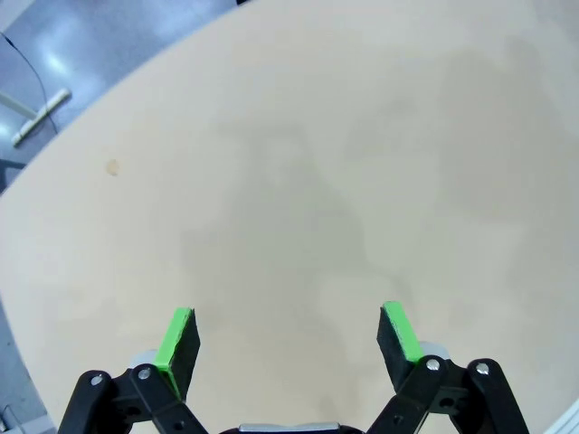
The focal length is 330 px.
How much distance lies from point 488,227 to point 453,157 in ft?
0.239

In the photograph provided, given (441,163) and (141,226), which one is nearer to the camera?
(441,163)

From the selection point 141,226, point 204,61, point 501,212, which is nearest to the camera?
point 501,212

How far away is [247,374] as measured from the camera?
0.889ft

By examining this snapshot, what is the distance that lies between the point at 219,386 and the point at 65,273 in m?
0.211

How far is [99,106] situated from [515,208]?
1.535 ft

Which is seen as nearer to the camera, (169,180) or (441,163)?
(441,163)

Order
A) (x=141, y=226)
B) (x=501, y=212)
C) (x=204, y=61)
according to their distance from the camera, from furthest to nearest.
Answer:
(x=204, y=61)
(x=141, y=226)
(x=501, y=212)

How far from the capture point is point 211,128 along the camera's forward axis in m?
0.308

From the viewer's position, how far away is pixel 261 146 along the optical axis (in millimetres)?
299

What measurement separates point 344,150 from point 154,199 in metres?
0.188

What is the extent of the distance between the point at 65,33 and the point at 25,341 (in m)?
2.220

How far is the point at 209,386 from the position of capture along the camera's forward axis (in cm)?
27.3

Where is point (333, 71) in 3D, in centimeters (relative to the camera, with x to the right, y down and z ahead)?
(4.5, -15.1, 30.3)

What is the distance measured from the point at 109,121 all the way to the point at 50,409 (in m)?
0.366

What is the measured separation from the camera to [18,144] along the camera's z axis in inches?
56.89

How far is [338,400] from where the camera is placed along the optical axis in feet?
0.850

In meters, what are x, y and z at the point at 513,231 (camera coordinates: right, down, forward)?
(0.215, 0.007, 0.262)

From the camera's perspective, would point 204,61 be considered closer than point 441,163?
No

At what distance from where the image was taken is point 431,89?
289 millimetres

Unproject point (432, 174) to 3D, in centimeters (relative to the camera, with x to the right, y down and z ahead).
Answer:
(13.2, -4.4, 27.8)

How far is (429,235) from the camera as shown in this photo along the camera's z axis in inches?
10.68

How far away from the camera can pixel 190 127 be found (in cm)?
31.1
